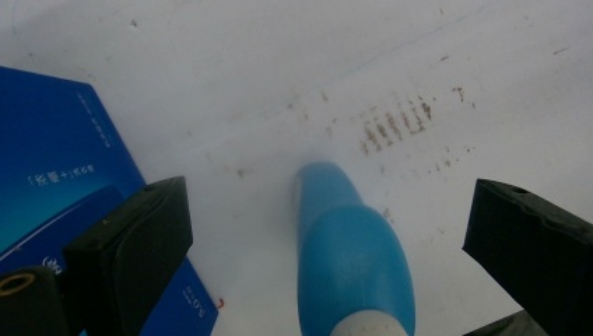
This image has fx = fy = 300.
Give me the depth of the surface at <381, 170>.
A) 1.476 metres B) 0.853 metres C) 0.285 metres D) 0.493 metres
C

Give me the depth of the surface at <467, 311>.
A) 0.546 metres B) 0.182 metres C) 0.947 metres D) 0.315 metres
D

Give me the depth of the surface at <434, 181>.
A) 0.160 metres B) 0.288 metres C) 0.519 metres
B

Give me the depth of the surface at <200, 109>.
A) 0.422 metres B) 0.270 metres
B

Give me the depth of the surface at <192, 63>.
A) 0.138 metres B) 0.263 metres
B

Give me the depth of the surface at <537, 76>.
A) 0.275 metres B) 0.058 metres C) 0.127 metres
A

